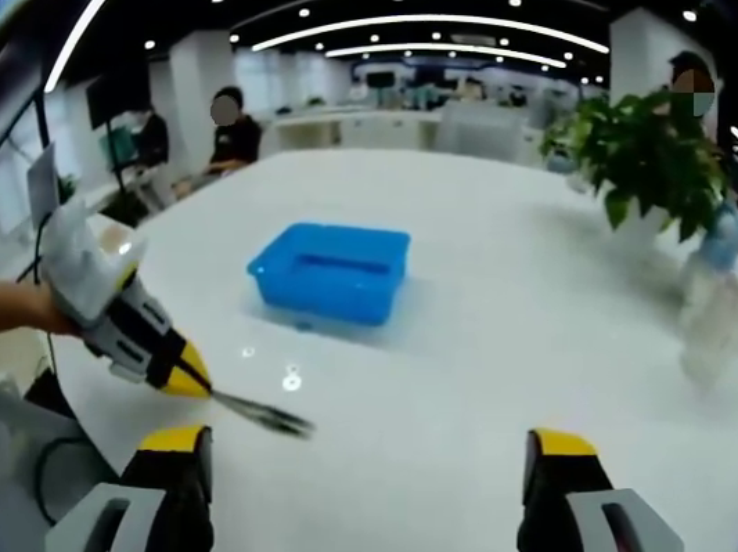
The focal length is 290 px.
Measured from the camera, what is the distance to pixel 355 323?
311mm

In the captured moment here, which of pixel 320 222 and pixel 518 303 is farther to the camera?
pixel 320 222

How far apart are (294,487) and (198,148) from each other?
4249 mm

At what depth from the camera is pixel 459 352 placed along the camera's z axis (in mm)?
271

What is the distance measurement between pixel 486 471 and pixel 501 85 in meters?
5.71

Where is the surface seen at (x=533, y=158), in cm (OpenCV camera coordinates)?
(137.6, -100.1, 202.9)

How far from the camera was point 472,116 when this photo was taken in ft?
4.32

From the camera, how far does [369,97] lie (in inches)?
185.04

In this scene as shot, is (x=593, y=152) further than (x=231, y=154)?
No

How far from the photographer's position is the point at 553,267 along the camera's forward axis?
1.255ft

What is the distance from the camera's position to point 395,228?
489 millimetres

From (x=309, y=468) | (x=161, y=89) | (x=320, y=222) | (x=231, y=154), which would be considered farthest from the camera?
(x=161, y=89)

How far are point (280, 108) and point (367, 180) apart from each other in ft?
17.64

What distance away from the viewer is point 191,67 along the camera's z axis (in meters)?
2.46

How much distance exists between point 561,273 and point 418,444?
0.33 meters

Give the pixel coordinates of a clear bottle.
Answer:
(711,324)

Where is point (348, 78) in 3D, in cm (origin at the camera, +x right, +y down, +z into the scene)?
(-41.6, -406.7, 498.4)

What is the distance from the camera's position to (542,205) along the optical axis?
589 millimetres
